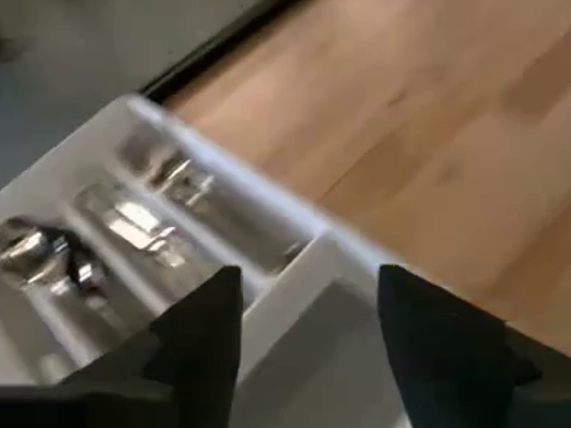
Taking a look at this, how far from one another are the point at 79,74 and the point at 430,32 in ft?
5.94

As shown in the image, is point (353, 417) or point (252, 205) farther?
point (252, 205)

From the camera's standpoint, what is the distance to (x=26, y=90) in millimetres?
1946

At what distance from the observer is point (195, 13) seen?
6.764 ft

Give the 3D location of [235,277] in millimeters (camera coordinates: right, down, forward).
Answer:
(-10, 13, 96)

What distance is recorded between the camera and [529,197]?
378 mm

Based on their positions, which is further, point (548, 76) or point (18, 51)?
point (18, 51)

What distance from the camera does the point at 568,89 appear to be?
43.2 cm

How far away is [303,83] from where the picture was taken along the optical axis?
49.7 cm

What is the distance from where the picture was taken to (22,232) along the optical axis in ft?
1.22

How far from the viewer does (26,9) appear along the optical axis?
2327 millimetres

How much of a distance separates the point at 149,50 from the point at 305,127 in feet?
5.66

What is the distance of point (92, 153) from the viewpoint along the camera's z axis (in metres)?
0.44

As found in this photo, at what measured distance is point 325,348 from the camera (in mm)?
336

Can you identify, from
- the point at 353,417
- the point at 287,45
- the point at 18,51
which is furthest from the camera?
the point at 18,51

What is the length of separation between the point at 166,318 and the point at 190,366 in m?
0.02

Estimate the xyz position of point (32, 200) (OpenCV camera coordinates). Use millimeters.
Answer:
(-232, -13, 424)

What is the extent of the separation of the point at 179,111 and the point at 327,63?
16.8 cm

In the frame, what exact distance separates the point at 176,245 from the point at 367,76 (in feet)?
0.87

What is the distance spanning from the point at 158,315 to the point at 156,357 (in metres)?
0.28

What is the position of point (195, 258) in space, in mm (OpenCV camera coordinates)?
(-69, 34, 359)

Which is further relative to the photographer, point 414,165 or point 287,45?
point 287,45

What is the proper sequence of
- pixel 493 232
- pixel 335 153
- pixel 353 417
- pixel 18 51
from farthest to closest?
pixel 18 51, pixel 335 153, pixel 493 232, pixel 353 417
